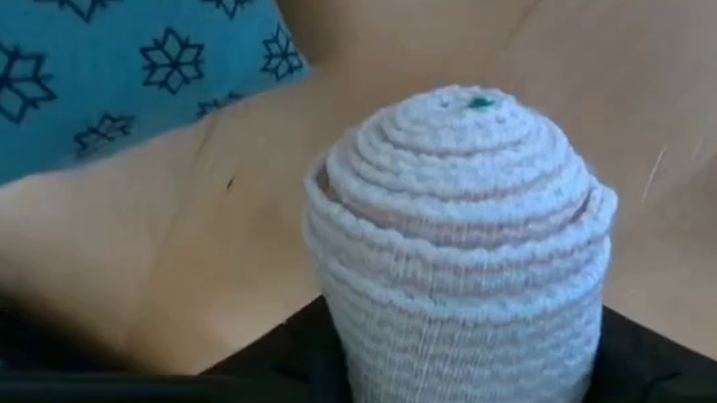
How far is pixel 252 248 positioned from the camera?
0.135 meters

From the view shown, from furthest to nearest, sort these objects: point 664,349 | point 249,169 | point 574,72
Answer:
point 249,169, point 574,72, point 664,349

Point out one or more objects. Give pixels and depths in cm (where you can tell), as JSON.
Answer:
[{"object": "pouch", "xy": [103, 58]}, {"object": "white roll", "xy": [461, 268], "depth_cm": 6.1}]

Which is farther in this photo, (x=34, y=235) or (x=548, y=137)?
(x=34, y=235)

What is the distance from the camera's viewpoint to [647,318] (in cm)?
11.1

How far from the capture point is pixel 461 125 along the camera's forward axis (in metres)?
0.067

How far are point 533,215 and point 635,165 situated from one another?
4.8cm

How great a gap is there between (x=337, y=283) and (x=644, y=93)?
0.073m

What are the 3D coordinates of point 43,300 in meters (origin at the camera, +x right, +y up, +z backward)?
(-0.119, -0.038, -0.174)

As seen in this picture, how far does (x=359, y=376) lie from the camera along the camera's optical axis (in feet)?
0.244

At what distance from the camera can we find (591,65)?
0.086 m

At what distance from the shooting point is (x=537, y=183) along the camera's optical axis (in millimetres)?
64

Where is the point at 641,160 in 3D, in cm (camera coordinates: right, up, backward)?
(6.3, 0.9, -9.2)

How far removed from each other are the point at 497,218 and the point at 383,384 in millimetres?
33

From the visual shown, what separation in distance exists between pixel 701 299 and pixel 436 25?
3.74 inches

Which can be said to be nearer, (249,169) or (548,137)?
(548,137)

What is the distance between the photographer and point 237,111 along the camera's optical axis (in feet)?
0.372

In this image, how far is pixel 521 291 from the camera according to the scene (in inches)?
2.41
